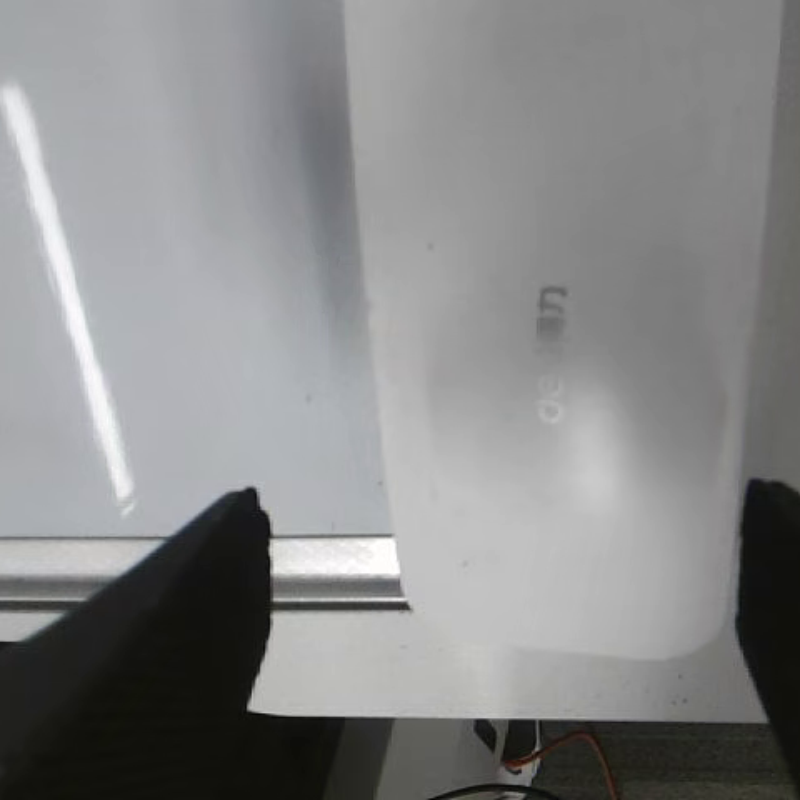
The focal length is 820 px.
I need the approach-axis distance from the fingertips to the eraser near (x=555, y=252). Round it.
Roughly 0.03 meters.
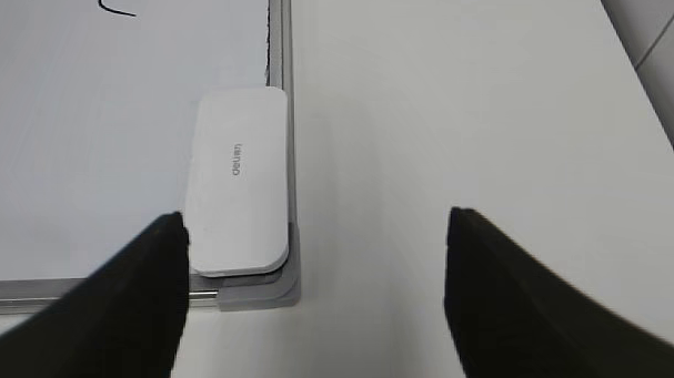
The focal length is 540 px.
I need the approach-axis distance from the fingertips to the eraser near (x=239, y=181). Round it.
Roughly 0.19 meters.
